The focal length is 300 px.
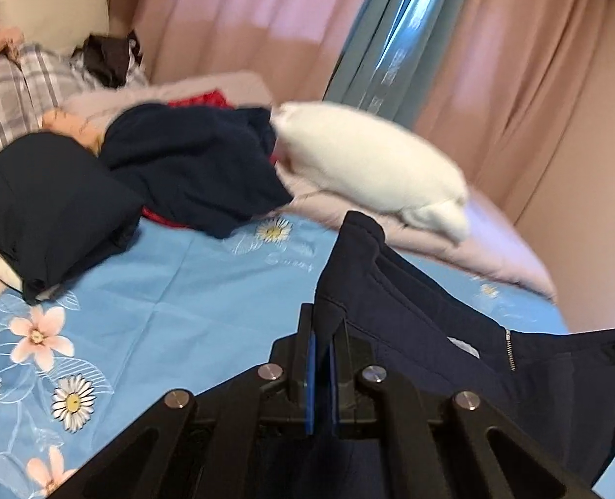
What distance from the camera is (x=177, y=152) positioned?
489 millimetres

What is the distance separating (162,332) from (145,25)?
4.554 feet

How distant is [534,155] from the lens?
4.036 ft

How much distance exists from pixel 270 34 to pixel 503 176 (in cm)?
135.6

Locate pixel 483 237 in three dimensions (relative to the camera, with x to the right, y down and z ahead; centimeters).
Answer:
(55.0, -3.6, 83.3)

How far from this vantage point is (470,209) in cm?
99.7

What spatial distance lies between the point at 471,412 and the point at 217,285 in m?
0.440

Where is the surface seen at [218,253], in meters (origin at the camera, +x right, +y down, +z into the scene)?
(-0.158, 0.007, 0.520)

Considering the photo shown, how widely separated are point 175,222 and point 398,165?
0.494 meters

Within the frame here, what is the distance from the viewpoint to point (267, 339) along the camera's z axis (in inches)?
16.21

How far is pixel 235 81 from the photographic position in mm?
1037

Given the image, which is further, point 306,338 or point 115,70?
point 115,70

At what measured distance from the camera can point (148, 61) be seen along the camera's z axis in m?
1.047

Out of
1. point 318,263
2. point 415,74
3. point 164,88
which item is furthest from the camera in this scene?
point 415,74

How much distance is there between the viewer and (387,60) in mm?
1095

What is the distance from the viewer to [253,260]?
537mm

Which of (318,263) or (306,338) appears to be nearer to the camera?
(306,338)

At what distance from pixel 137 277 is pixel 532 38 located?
1.770 metres

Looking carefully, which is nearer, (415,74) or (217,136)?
(217,136)

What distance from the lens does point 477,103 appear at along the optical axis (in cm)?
113.7

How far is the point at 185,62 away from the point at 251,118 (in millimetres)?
876

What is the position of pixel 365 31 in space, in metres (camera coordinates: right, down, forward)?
(0.229, -0.902, 0.991)

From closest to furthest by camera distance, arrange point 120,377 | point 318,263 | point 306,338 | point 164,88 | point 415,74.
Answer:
1. point 306,338
2. point 120,377
3. point 318,263
4. point 164,88
5. point 415,74
